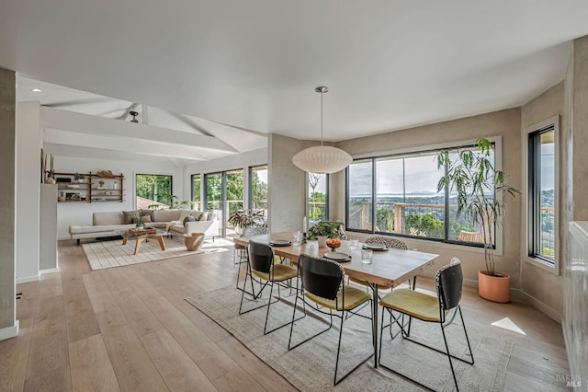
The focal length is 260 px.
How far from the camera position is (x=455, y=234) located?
4070 millimetres

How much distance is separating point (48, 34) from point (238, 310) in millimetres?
2943

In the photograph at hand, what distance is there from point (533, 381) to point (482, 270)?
1946 millimetres

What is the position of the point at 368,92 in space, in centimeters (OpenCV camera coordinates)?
(87, -119, 304)

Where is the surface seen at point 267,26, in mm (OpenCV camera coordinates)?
(-184, -1193, 1854)

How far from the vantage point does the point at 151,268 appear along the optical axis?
4.77 meters

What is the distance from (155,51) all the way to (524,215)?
445 centimetres

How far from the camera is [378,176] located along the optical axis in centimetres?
504

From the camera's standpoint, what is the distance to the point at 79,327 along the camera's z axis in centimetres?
262

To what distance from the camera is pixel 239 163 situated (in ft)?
24.9

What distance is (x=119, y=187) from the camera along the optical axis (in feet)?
29.3

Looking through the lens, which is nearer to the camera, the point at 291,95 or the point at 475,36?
the point at 475,36

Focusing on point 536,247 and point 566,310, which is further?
point 536,247

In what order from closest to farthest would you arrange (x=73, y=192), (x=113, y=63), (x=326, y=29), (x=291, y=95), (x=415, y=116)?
(x=326, y=29), (x=113, y=63), (x=291, y=95), (x=415, y=116), (x=73, y=192)

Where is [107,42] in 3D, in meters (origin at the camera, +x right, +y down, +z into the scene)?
(-1.44, -1.19, 2.04)

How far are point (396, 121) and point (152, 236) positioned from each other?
5800 mm

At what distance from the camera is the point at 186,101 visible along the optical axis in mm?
3348

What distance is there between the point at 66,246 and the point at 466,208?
893 centimetres

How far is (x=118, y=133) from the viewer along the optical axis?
5699 millimetres

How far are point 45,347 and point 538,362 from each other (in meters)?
4.11

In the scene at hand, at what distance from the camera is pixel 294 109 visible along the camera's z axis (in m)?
3.65

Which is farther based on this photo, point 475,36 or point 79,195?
point 79,195

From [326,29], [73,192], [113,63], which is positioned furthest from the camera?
[73,192]
